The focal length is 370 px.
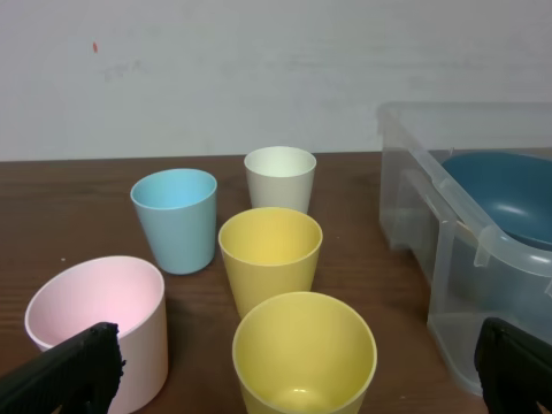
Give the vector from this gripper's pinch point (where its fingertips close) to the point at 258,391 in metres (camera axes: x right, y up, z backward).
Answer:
(-0.014, -0.080, -0.136)

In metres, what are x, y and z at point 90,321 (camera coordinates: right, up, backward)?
(-0.129, -0.079, -0.263)

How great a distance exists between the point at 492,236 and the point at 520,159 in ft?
0.754

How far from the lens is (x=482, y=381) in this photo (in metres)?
0.079

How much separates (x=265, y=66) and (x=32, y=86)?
328 millimetres

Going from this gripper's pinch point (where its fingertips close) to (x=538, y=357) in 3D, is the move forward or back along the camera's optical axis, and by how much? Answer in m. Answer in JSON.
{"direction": "back", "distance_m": 0.030}

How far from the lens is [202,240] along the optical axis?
0.350 m

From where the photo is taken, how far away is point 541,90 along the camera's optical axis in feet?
1.872

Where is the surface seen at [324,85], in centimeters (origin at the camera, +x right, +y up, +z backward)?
(7.3, 18.0, -55.3)

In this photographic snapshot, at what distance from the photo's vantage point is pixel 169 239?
0.334 m

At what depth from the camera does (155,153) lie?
0.596 metres

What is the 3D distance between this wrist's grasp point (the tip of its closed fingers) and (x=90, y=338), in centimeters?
4.6

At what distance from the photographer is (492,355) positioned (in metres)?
0.075

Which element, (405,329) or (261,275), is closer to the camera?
(261,275)

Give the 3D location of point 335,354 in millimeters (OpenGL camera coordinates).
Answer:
(37, -91, -229)

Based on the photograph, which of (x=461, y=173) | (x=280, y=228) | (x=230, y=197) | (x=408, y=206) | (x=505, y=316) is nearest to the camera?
(x=505, y=316)

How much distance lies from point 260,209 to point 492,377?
24.3cm

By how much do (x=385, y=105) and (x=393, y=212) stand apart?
0.361 ft

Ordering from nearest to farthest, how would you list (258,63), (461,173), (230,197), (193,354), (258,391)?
1. (258,391)
2. (193,354)
3. (461,173)
4. (230,197)
5. (258,63)

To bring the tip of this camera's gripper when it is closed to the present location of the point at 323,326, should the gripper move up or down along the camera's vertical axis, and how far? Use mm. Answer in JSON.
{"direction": "down", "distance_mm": 39}

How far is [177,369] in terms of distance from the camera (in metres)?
0.275

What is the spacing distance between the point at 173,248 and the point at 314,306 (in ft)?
0.539

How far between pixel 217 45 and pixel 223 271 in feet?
1.062

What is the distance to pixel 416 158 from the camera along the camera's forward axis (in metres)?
0.275

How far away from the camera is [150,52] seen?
0.517 m

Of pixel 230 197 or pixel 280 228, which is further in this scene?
pixel 230 197

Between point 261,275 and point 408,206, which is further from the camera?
point 408,206
